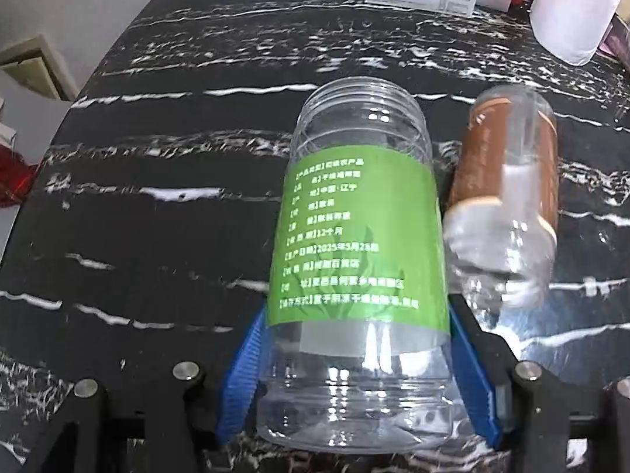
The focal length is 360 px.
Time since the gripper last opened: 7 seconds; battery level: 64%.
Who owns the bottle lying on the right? I can't tell from the photo who owns it.
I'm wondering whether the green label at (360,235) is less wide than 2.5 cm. No
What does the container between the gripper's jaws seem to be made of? Clear plastic
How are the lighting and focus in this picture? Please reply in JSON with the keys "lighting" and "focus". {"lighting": "bright enough to see clearly, with some reflections", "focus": "slightly soft"}
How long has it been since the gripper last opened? It has been 7 seconds since the gripper last opened.
